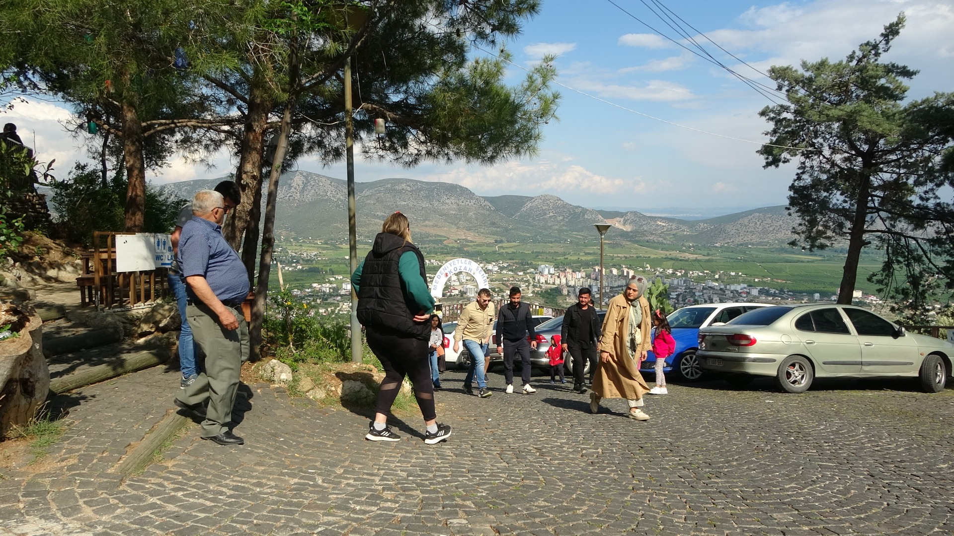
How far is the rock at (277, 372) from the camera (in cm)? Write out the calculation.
Opposite edges: (260, 369), (292, 378)
Actual size: about 36.3 cm
Size in pixels = sqrt((292 - 260)^2 + (378 - 369)^2) = 33 px
Focal length: about 720 px
Distance = focal length * actual size / size in pixels = 720 * 36.3 / 33 = 792.0 cm
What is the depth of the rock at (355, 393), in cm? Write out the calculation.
Opposite edges: (341, 390), (374, 394)
Actual size: about 37.1 cm
Size in pixels = sqrt((374 - 341)^2 + (394 - 390)^2) = 33 px
Distance = focal length * actual size / size in pixels = 720 * 37.1 / 33 = 809.5 cm
